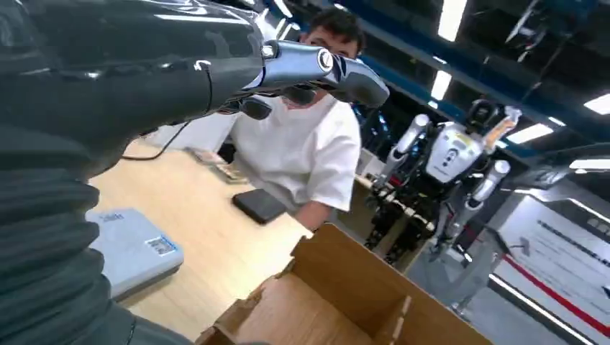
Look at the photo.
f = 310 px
How far does the point at (470, 139) lie from the point of view of this shot? No need to be exact. Spell it out. One hundred ninety-one centimetres.
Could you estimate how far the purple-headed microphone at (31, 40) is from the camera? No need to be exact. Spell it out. No purple-headed microphone visible.
Point to any box. (338, 302)
